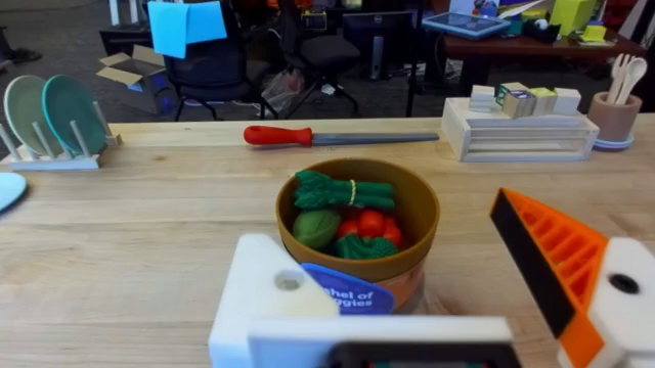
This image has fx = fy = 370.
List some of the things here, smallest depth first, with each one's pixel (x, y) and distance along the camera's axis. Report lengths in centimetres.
1. green toy avocado: [314, 229]; 31.5 cm
2. green toy broccoli: [351, 246]; 31.8 cm
3. red toy tomato: [369, 223]; 33.7 cm
4. brown bowl: [417, 213]; 34.8 cm
5. teal plate: [23, 97]; 49.5 cm
6. teal plate: [66, 100]; 52.1 cm
7. brown utensil cup: [614, 122]; 53.5 cm
8. white wooden crate: [473, 136]; 54.0 cm
9. wooden spoon: [636, 70]; 54.0 cm
10. cardboard box: [146, 86]; 272.9 cm

